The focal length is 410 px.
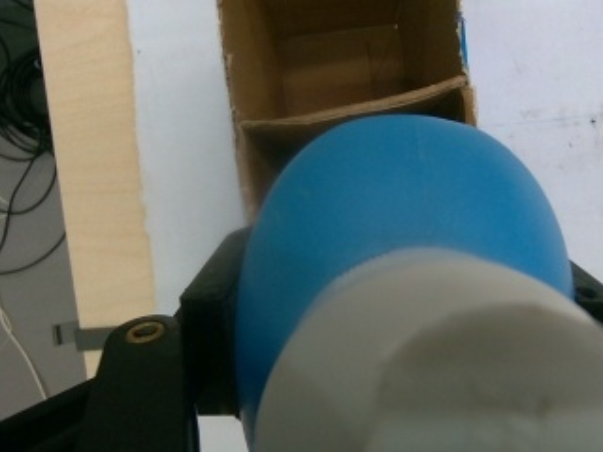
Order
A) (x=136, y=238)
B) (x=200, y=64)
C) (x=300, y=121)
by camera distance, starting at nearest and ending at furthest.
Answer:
1. (x=300, y=121)
2. (x=200, y=64)
3. (x=136, y=238)

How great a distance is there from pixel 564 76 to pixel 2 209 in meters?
1.27

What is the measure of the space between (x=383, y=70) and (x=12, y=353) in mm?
1262

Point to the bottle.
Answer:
(402, 217)

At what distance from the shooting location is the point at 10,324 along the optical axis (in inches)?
45.10

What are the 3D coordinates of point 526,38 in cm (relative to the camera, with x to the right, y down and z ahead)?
(17.7, -14.8, 30.5)

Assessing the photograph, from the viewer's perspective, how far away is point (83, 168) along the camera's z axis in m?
0.39

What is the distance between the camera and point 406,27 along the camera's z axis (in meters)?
0.29

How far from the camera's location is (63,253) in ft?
3.62

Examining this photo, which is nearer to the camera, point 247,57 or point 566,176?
point 247,57

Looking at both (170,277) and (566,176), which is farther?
(170,277)

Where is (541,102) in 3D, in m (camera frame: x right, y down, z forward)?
(0.190, -0.098, 0.306)

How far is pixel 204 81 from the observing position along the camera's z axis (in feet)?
1.14

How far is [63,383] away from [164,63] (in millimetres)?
1089

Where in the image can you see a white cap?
[449, 368]

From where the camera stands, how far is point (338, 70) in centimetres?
32.4

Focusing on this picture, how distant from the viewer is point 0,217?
1.12 m

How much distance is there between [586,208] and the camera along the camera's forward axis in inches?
12.04

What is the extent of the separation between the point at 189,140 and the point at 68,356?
1.02 meters
